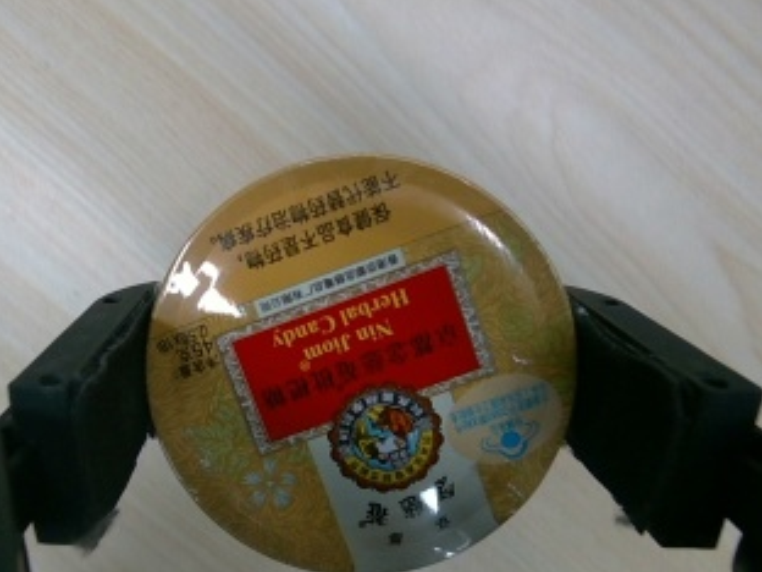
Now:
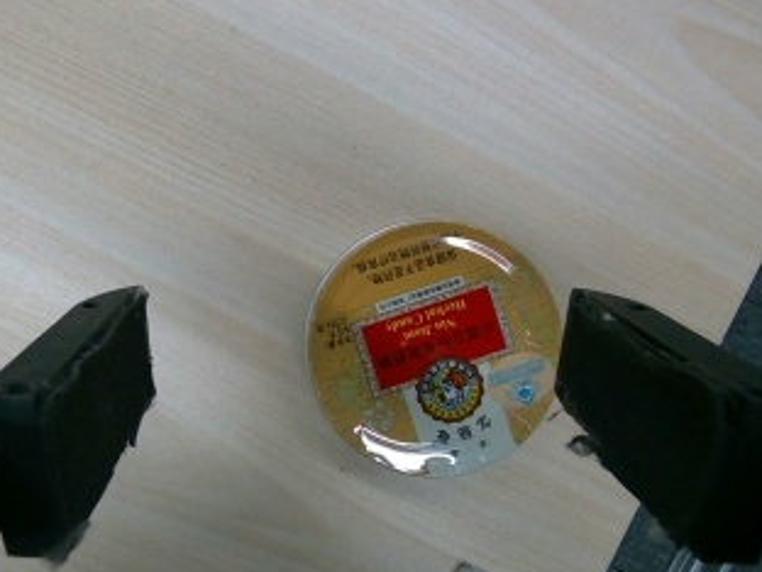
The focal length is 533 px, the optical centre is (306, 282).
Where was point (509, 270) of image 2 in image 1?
moved
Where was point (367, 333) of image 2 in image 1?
moved
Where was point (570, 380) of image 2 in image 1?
on the gripper
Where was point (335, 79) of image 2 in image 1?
hidden
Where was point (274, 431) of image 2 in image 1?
out of view
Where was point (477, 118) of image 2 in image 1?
hidden
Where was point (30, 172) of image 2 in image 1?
hidden
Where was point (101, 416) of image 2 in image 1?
on the gripper
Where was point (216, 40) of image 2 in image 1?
hidden
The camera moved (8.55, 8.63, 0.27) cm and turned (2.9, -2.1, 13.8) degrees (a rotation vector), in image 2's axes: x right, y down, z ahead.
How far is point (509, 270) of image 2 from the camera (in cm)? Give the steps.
Same point in image 1: it moved, so can't triangulate
Estimated depth ≈ 14.5 cm
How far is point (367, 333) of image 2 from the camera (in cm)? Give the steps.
Same point in image 1: it moved, so can't triangulate
Estimated depth ≈ 14.4 cm
